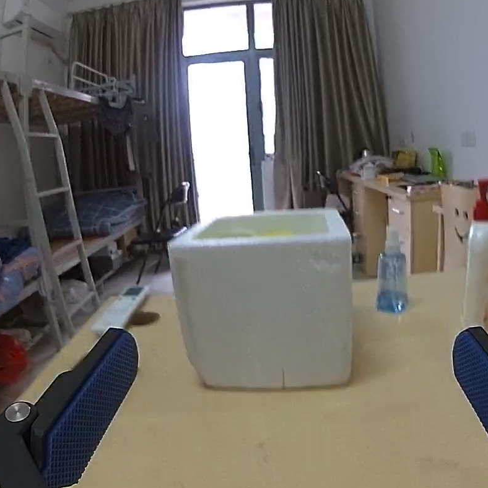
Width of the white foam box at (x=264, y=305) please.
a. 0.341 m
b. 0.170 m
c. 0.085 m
b
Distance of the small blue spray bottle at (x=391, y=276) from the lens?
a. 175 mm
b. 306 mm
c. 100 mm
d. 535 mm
d
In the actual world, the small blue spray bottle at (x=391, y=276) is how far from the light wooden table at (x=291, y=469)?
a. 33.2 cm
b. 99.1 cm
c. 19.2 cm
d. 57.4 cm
a
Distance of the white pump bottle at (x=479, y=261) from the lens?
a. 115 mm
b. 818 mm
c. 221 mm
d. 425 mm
d
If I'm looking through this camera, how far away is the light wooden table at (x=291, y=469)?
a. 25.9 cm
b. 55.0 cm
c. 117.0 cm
a
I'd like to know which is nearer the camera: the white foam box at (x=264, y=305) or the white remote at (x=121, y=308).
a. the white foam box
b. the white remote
a
